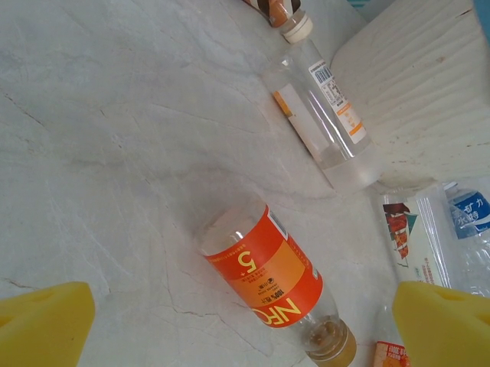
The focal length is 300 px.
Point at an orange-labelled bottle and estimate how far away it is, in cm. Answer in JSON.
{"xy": [264, 279], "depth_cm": 19.7}
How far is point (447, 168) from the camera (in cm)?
30.6
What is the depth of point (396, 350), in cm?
28.2
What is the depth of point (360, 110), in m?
0.335
